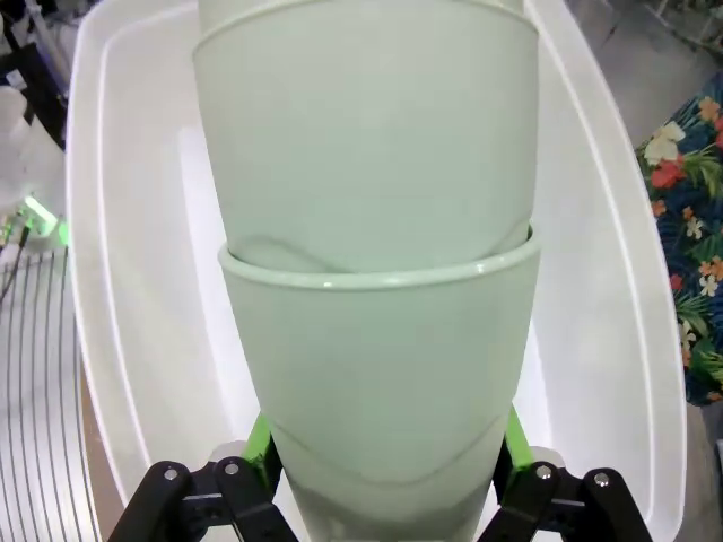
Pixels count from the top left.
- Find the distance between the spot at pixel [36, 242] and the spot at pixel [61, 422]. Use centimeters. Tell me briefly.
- Just about 31.3 centimeters.
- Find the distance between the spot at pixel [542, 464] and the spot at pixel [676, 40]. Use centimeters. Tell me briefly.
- Just about 455.7 centimeters.
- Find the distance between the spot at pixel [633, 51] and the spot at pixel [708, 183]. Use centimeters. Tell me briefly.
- Just about 304.0 centimeters.
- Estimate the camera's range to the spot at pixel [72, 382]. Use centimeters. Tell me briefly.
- 47.7 centimeters.
